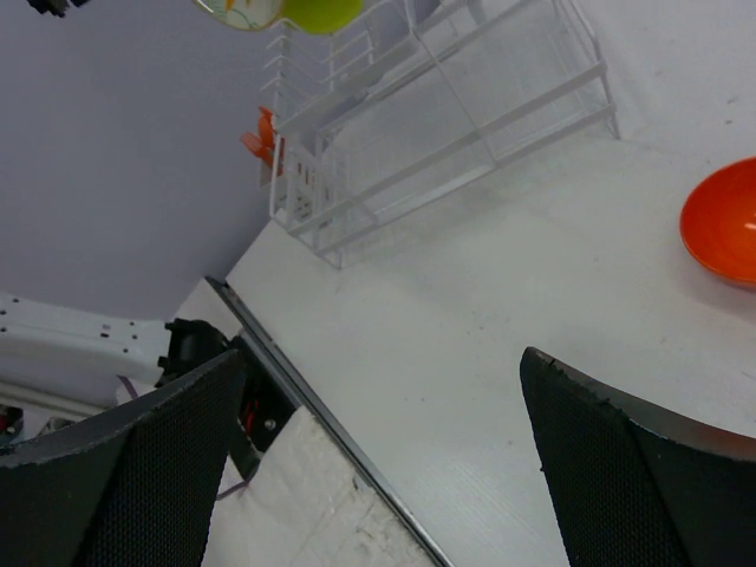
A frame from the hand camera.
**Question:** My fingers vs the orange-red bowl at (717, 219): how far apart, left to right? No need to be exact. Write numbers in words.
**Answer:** twenty-seven centimetres to the right

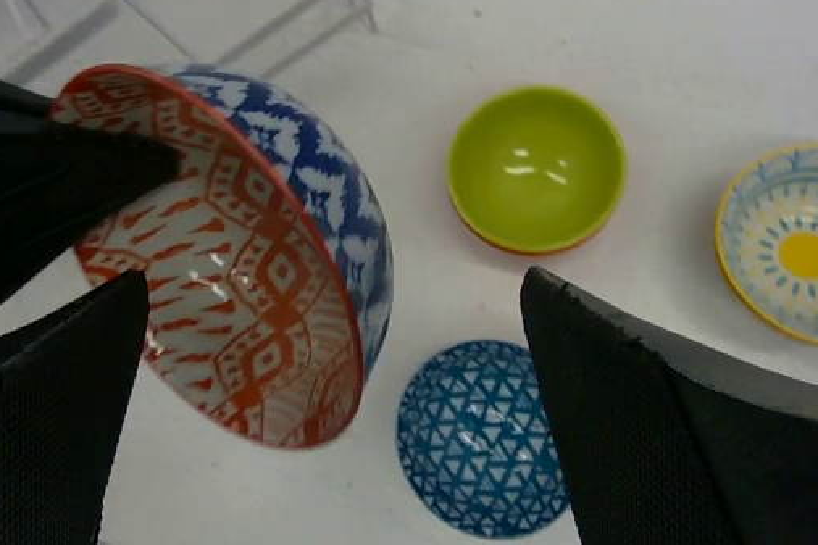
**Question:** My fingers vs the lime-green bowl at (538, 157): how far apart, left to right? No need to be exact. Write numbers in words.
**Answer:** fourteen centimetres to the right

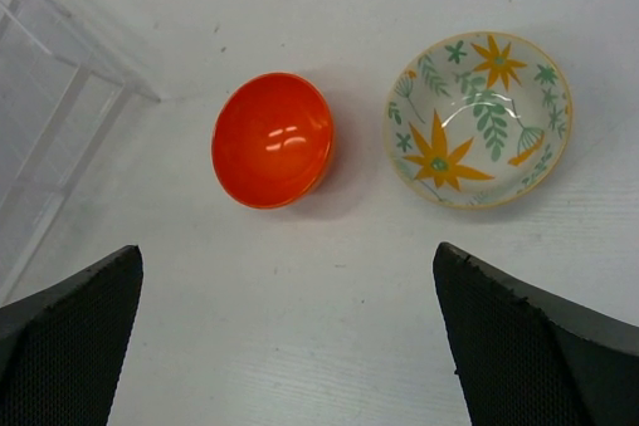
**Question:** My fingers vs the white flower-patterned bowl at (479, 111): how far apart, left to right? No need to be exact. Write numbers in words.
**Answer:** fourteen centimetres to the right

